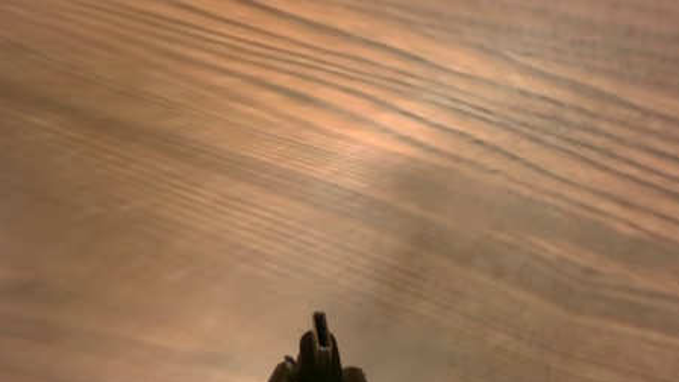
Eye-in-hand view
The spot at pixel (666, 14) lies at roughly 0.19 m from the camera.
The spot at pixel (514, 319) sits 0.20 m from the camera.
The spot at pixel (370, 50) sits 0.21 m from the camera.
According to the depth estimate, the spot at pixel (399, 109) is 0.21 m from the camera.
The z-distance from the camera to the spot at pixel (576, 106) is 0.19 m.
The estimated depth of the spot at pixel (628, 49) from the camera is 0.19 m.
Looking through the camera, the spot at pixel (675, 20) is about 0.19 m away.
